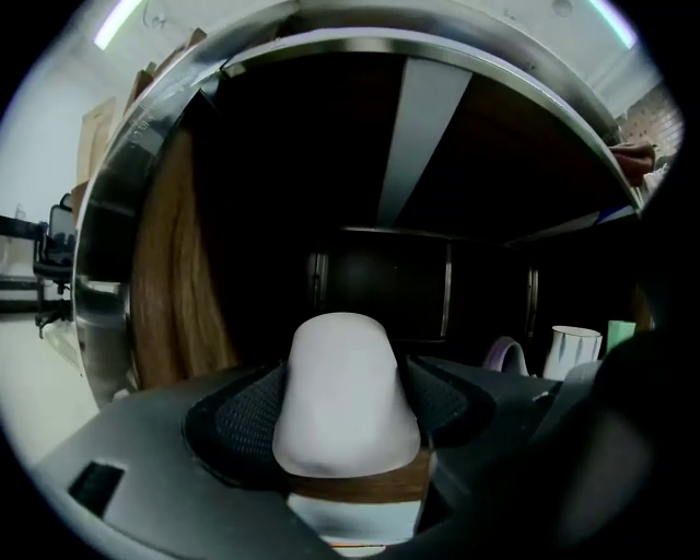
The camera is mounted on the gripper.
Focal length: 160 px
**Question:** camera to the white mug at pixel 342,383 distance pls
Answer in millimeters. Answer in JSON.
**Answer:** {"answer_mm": 69}

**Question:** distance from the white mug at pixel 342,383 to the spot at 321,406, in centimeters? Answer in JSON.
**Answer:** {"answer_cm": 1.4}

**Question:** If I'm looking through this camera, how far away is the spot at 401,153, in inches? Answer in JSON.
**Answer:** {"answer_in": 6.2}

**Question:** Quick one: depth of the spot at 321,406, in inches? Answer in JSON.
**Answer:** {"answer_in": 2.5}

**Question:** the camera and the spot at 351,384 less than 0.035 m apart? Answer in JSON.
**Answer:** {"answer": false}

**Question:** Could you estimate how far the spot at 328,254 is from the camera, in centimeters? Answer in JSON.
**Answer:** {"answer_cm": 44.3}

